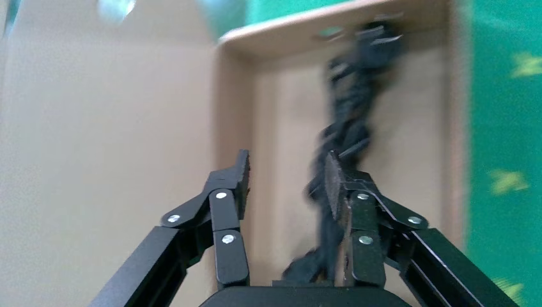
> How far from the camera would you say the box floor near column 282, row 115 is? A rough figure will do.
about 11 inches
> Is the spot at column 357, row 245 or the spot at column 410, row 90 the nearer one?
the spot at column 357, row 245
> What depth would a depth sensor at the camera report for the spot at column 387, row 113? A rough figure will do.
about 9 inches
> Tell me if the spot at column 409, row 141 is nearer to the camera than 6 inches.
nope
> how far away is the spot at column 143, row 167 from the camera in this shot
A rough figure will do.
about 9 inches
